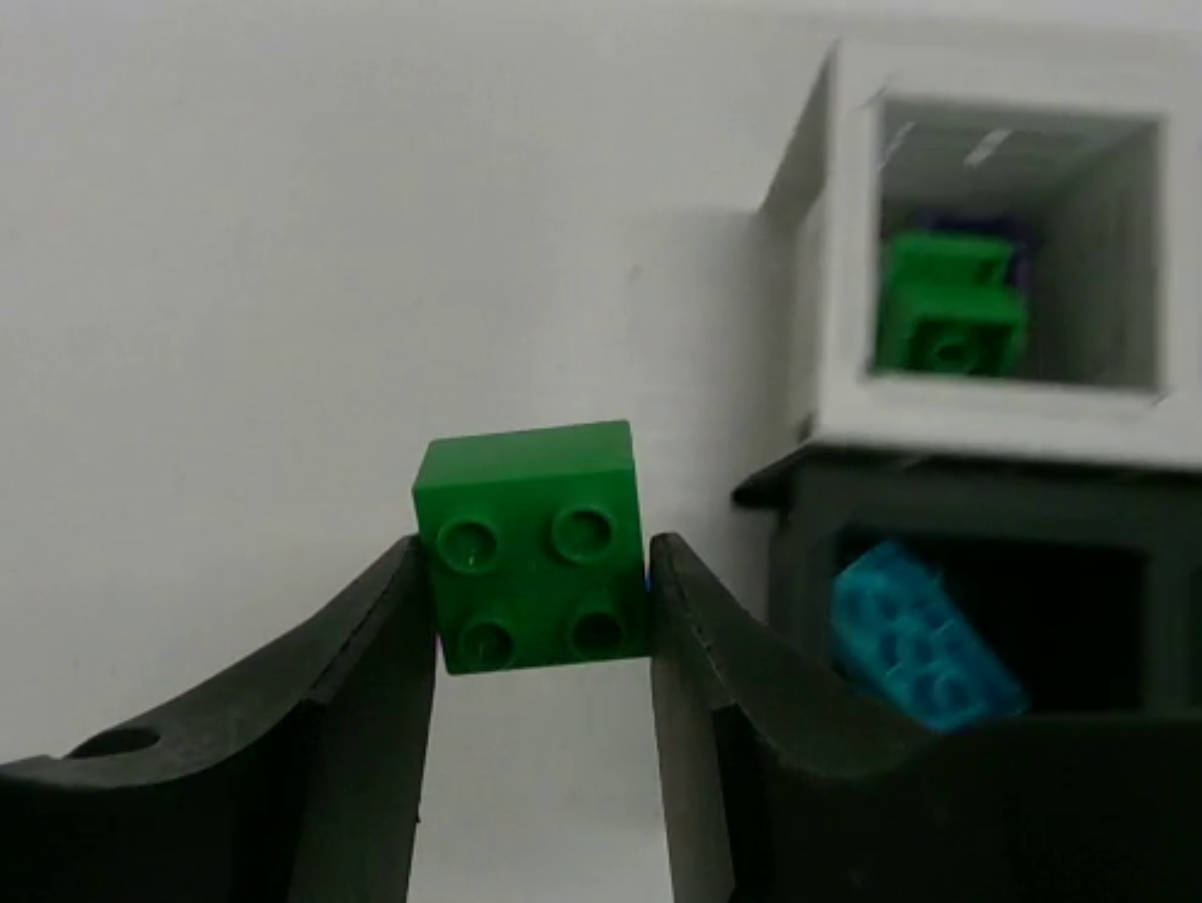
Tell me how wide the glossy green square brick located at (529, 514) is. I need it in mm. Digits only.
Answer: 30
